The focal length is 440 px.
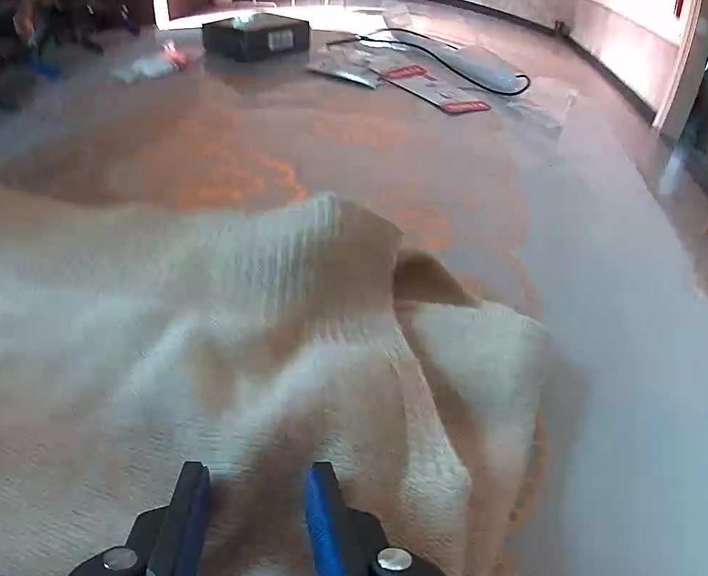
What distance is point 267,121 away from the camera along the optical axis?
1.275 ft

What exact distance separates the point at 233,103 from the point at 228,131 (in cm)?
6.8

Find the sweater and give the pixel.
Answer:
[124,359]

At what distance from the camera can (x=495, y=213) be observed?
325mm

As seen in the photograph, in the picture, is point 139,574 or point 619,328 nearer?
point 139,574

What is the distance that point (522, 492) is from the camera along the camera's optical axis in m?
0.178

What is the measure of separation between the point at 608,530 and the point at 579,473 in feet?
0.112

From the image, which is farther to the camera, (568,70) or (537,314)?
(568,70)

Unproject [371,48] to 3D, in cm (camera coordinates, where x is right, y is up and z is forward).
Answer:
(4.2, 34.7, 57.5)

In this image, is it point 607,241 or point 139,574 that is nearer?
point 139,574

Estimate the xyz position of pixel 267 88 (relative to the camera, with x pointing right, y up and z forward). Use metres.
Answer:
(-0.084, 0.222, 0.447)

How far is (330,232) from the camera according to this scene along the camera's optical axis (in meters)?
0.178

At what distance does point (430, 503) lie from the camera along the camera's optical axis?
4.77 inches

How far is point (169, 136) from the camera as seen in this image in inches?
14.12

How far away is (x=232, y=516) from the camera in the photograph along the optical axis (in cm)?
11.4

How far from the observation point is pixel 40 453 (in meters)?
0.117

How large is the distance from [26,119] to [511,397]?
0.553 metres

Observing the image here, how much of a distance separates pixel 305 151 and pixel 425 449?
0.910 ft
